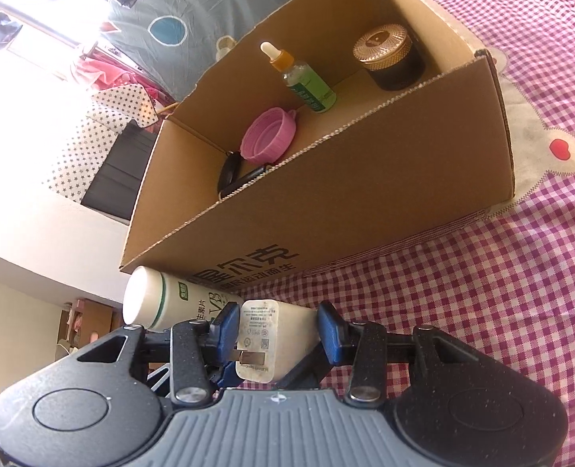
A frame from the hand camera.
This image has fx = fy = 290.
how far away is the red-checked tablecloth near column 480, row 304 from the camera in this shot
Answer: 13.9 centimetres
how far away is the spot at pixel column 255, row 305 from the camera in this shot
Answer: 13.0 centimetres
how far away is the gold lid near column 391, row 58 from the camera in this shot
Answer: 20.3 centimetres
